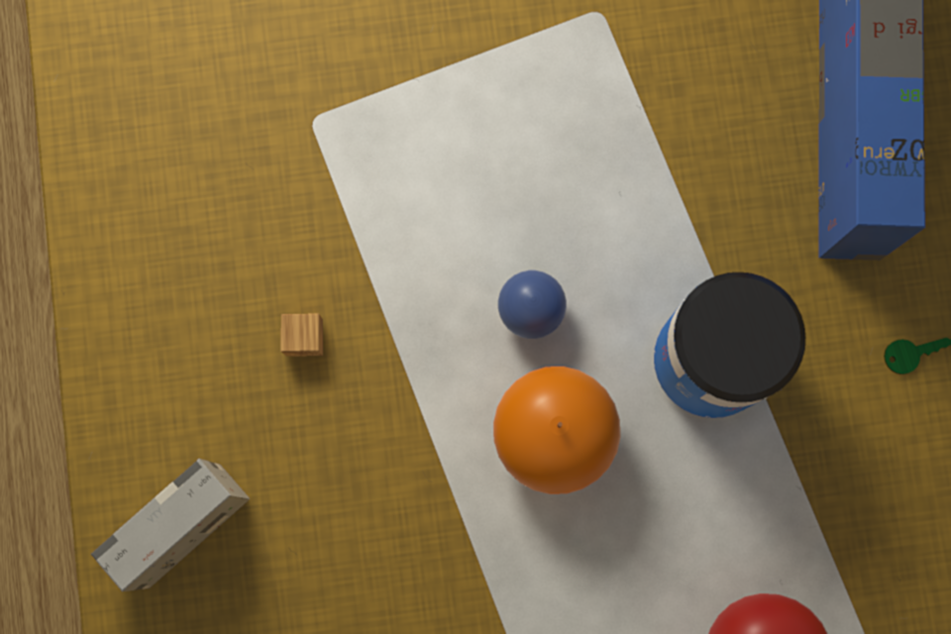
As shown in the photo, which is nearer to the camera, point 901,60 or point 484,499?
point 901,60

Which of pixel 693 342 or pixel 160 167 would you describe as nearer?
pixel 693 342

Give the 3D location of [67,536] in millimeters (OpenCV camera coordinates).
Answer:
(-437, 235, 1563)

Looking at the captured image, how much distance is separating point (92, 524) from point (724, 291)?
1.363 ft

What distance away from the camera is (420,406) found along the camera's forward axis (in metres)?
0.918

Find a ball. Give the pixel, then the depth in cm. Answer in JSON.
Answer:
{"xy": [532, 304], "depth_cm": 88.5}

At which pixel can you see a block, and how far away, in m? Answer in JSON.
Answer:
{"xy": [301, 335], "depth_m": 0.903}

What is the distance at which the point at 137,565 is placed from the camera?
2.748ft

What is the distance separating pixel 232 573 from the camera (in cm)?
90.4

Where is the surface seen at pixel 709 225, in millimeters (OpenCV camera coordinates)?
(150, -59, 935)

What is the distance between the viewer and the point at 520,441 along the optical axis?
85.0cm

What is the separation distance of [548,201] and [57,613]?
876 mm

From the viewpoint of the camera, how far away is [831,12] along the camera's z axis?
91.8 cm

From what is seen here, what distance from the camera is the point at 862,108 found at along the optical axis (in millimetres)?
843

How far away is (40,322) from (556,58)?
2.802ft

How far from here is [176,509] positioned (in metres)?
0.842

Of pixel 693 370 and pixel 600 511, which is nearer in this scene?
pixel 693 370

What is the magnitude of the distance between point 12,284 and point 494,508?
2.902ft

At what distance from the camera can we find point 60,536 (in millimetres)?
1563
